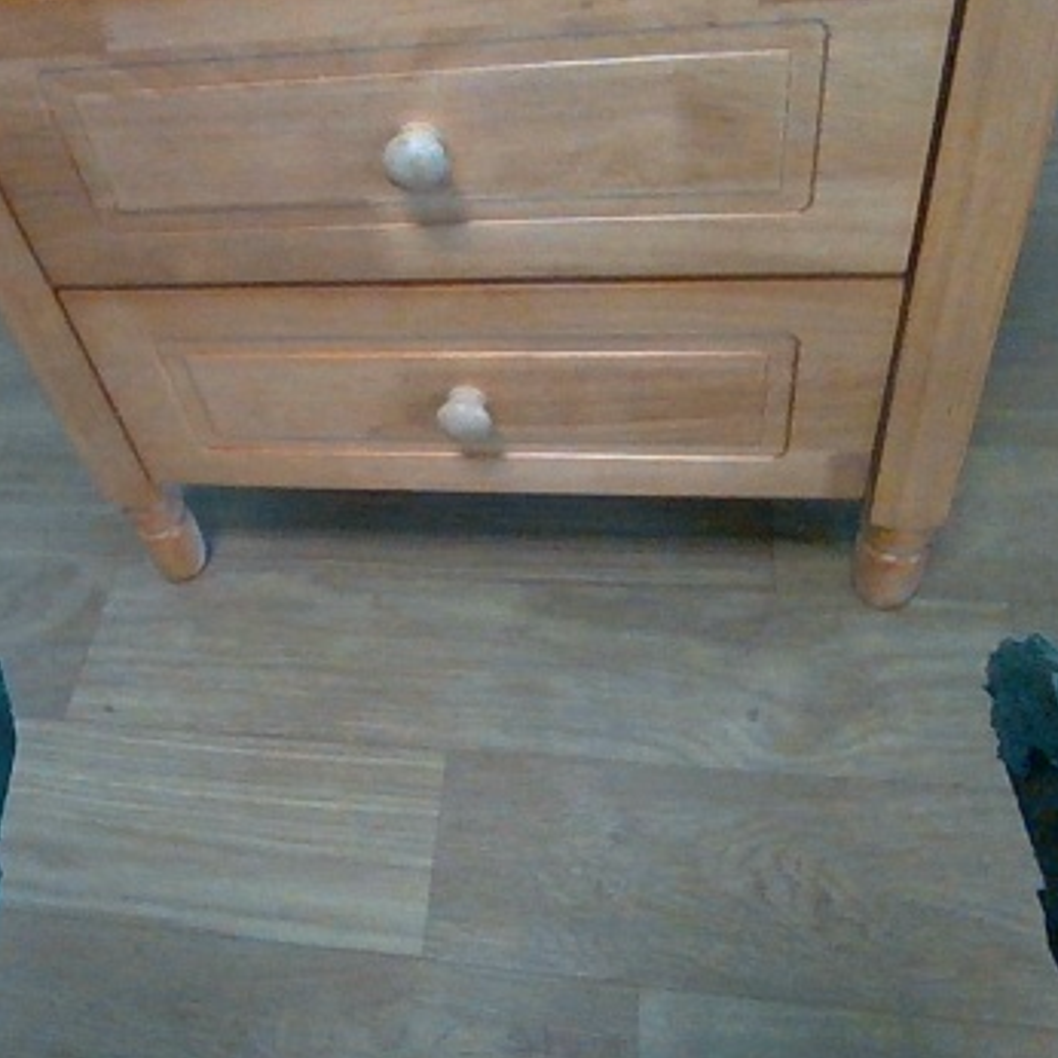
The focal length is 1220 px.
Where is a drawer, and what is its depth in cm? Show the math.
Pixel: (631, 386)
Edge pixels: (116, 398), (883, 387)
Apparent size = sqrt((883 - 116)**2 + (398 - 387)**2) = 767 px
Real size ~ 36.4 cm
Depth = focal length * real size / apparent size = 1220 * 36.4 / 767 = 57.9 cm
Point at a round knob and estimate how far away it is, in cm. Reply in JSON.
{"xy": [414, 160], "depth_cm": 45.0}
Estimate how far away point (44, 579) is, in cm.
78.2
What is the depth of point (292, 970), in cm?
58.9
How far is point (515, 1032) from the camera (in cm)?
55.3
